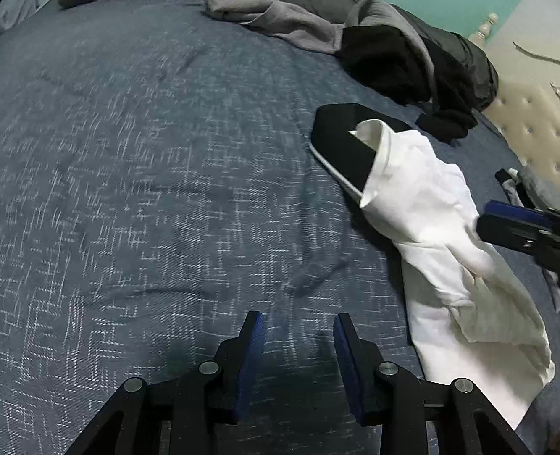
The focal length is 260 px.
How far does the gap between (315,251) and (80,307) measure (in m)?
0.147

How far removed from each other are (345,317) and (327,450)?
0.258 feet

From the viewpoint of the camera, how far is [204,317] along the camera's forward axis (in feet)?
0.413

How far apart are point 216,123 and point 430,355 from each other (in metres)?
0.246

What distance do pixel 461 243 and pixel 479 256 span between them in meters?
0.020

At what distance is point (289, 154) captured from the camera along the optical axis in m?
0.209

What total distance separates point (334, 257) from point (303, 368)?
7.5 cm

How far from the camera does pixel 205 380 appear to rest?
0.217 ft

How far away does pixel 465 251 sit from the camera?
0.509 ft

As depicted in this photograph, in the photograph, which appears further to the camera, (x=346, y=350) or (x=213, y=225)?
(x=213, y=225)

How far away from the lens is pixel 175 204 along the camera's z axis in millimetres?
154

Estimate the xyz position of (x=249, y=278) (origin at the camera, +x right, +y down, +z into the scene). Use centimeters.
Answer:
(-1.8, 2.9, 14.7)

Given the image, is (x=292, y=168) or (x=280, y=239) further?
(x=292, y=168)

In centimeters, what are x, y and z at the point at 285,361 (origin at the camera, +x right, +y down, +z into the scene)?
(0.2, 7.1, 12.5)

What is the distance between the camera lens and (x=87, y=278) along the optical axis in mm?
110

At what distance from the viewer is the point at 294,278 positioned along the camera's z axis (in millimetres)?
155

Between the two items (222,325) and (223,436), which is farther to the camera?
(222,325)

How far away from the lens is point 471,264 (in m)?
0.152

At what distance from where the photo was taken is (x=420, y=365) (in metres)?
0.147

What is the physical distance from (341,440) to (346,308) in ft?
0.278

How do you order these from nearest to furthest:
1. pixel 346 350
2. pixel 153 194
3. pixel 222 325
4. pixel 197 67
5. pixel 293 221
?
1. pixel 346 350
2. pixel 222 325
3. pixel 153 194
4. pixel 293 221
5. pixel 197 67

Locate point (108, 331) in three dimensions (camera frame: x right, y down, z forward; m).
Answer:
(-0.087, 0.049, 0.101)

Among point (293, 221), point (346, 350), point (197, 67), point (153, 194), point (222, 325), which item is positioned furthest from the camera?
point (197, 67)
